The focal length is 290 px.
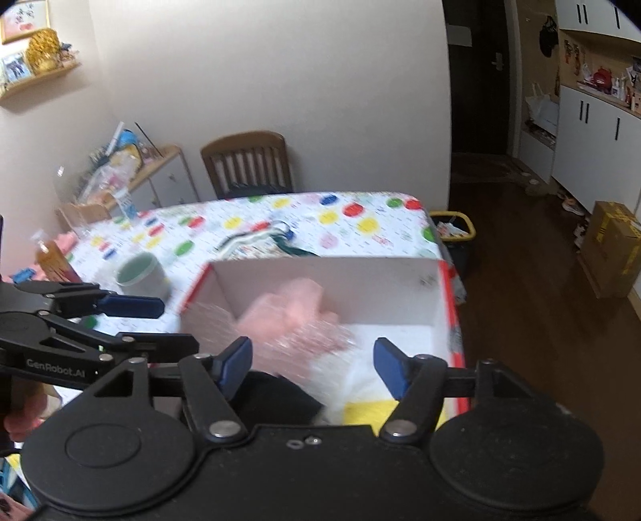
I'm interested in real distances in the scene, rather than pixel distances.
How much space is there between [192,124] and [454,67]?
2294 mm

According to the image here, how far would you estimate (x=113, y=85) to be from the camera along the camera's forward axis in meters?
1.063

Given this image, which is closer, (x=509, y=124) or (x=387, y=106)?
(x=387, y=106)

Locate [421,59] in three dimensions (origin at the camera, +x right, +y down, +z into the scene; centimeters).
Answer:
(43.7, -87.6, 93.1)

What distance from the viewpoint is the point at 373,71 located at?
3.303 ft

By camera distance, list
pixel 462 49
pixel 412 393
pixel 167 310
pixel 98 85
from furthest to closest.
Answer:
pixel 462 49 > pixel 98 85 > pixel 167 310 > pixel 412 393

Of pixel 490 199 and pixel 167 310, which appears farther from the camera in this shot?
pixel 490 199

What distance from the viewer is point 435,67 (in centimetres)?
94.5

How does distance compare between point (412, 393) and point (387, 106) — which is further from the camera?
point (387, 106)

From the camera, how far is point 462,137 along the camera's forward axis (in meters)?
2.408

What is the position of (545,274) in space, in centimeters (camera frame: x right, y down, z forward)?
(129.4, 0.5, 130.5)

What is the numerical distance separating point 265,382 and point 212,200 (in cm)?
147.1

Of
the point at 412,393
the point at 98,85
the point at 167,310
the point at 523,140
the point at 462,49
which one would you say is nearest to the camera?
the point at 412,393

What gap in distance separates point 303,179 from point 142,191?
0.743 m

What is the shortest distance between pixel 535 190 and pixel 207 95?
7.954ft

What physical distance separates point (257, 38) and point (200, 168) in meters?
0.716

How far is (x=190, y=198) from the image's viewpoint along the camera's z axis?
1429mm

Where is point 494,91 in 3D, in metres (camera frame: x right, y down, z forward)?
(1.722, -1.730, 2.066)

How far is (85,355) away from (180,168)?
1.456 m

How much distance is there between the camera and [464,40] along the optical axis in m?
1.804

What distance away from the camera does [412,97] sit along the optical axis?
1.055 m

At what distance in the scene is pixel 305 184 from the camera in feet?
4.595

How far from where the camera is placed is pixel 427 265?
0.987ft
